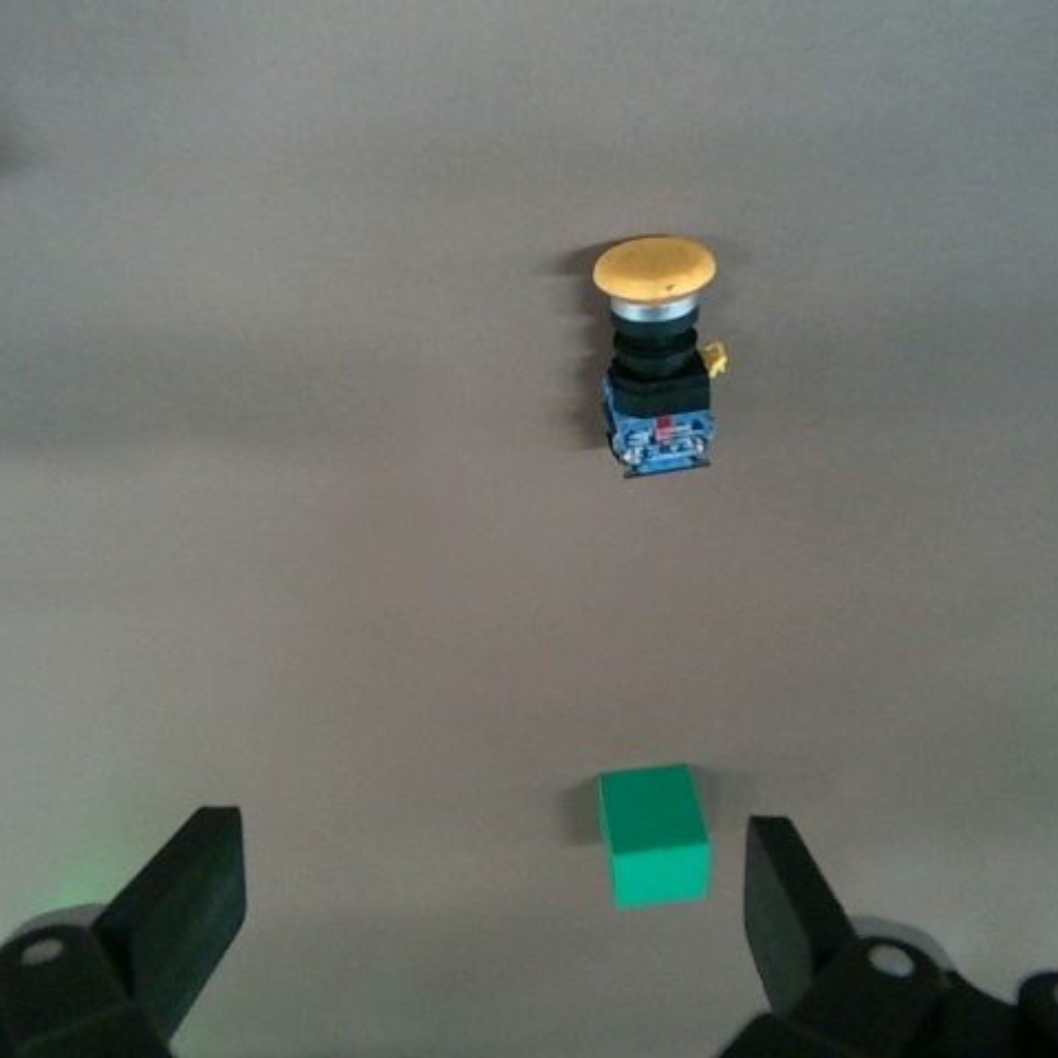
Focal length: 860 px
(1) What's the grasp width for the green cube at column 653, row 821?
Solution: 2.0 inches
